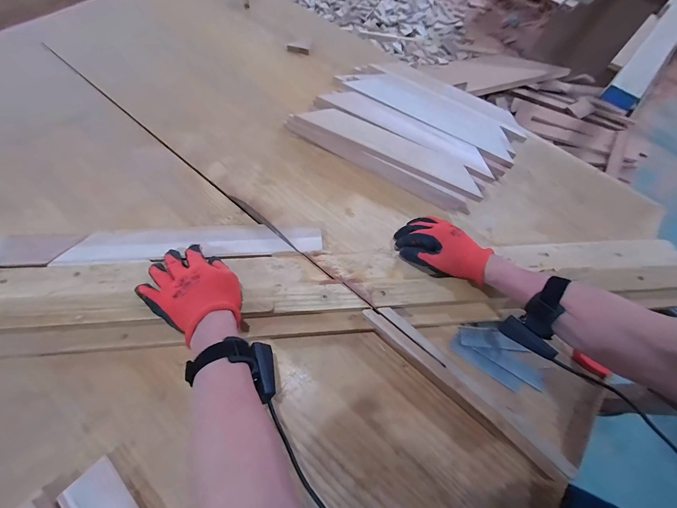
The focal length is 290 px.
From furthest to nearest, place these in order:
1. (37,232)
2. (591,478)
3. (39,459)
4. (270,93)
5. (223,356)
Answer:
(591,478) → (270,93) → (37,232) → (39,459) → (223,356)

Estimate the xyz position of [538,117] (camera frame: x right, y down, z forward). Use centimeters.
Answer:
(114.6, -78.1, 165.5)

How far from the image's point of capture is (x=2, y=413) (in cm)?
39.1

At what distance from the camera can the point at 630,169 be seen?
1.56 metres

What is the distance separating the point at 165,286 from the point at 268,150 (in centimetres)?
35.1

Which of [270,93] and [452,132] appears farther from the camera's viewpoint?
[270,93]

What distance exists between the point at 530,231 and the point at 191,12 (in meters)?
1.06

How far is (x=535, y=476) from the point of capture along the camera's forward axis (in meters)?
0.39

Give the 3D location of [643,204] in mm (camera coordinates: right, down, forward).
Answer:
(667, -109, 630)

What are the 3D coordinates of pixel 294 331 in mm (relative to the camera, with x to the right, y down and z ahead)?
(-67, 117, 438)

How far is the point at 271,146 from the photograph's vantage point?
2.032 ft

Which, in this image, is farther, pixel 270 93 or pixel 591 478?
pixel 591 478

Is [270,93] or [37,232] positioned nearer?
[37,232]

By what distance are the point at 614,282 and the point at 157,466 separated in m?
0.75

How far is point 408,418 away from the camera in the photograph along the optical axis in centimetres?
41.4

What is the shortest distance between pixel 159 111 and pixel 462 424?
84.1 centimetres

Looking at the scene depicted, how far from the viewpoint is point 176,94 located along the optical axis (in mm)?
650

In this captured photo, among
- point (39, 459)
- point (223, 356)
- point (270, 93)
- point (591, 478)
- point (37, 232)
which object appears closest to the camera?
point (223, 356)

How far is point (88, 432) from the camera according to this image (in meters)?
0.39

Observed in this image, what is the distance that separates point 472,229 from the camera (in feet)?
1.86

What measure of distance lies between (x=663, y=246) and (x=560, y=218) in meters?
0.20

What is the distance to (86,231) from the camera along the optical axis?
1.652ft

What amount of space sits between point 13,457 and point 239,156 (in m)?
0.56
